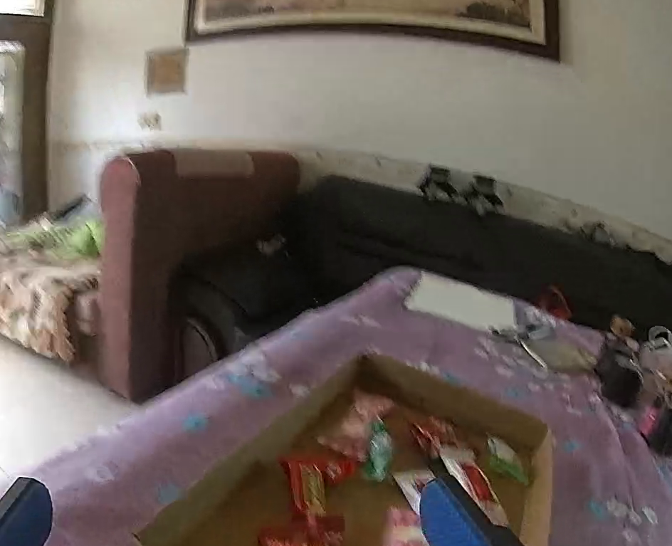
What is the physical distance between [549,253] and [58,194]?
3291mm

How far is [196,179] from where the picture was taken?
1.457 metres

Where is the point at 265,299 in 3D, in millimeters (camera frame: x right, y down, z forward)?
(-244, 90, 1498)

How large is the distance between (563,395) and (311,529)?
426mm

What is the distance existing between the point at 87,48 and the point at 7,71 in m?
0.616

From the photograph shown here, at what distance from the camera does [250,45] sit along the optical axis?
2114mm

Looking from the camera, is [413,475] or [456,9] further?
[456,9]

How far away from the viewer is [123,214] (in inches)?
50.45

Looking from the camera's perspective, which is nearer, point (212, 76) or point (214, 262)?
point (214, 262)

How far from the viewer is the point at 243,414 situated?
348 millimetres

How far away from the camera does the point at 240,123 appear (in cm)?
223.9

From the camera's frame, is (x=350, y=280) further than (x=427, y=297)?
Yes

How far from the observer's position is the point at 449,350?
57.1 cm

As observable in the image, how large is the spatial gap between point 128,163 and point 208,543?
1.263 meters

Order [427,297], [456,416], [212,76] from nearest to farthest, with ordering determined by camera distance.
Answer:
[456,416], [427,297], [212,76]

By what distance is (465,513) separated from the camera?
8.8 centimetres

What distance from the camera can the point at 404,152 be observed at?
6.398 feet

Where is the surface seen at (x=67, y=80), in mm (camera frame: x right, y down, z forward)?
(-1863, -1554, 2628)

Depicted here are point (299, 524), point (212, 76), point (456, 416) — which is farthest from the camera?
point (212, 76)

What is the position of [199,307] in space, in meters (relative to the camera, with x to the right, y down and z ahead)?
(-0.469, 0.114, 1.462)

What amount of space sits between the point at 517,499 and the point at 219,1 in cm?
259.9

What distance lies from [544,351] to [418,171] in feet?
4.689

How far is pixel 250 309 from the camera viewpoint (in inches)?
55.95
